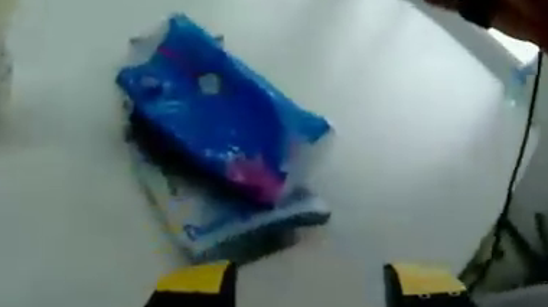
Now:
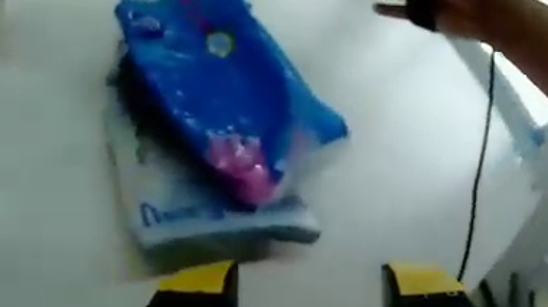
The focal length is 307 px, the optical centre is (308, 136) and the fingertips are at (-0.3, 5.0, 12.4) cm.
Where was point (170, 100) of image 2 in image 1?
[184, 139]
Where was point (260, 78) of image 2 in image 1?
[249, 103]
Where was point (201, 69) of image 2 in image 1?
[200, 108]
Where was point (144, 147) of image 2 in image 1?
[173, 182]
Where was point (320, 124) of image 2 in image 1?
[307, 128]
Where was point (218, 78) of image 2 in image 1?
[215, 111]
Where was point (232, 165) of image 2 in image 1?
[246, 176]
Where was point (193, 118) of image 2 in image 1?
[206, 149]
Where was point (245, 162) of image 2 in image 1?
[255, 171]
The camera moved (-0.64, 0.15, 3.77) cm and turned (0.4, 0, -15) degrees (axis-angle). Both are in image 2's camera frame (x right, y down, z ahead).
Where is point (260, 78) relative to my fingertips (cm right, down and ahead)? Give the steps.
Match in image 1: (249, 103)
Lens distortion: small
Without the rotation = (249, 103) rotated by (-0.4, 0, 15) degrees = (259, 91)
Disparity in y = 91 - 78 = 13 px
Pixels from centre = 91 - 136 = -45 px
Depth = (focal length * move down - pixels from centre * move ahead) / disparity = (307 * 0.15 - (-45) * 3.77) / 13 = (46.05 - (-169.65)) / 13 = 215.7 / 13 = 16.6 cm
Right of the camera = (x - centre x) * depth / focal length = (260 - 308) * 16.6 / 307 = -2.6 cm
Down from the camera = (y - centre y) * depth / focal length = (78 - 136) * 16.6 / 307 = -3.1 cm
Offset = (right, down, depth) - fingertips = (-2.6, -3.1, 16.6) - (-0.3, 5.0, 12.4) = (-2.3, -8.1, 4.2) cm
Between the fingers? no
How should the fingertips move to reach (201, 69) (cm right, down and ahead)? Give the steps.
Match in image 1: (200, 108)
Lens distortion: too large to triangulate
Depth by eye ~ 14.9 cm
Right of the camera ~ -5.5 cm
Down from the camera ~ -3.4 cm
Offset = (right, down, depth) - fingertips = (-5.5, -3.4, 14.9) - (-0.3, 5.0, 12.4) = (-5.2, -8.4, 2.5) cm
Between the fingers? no
